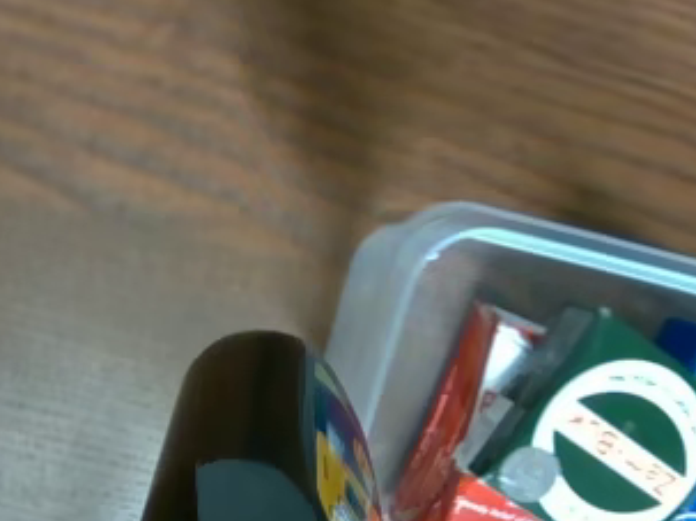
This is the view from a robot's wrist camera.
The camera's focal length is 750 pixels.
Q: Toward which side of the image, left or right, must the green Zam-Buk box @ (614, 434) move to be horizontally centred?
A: left
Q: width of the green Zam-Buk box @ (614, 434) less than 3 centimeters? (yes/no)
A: No
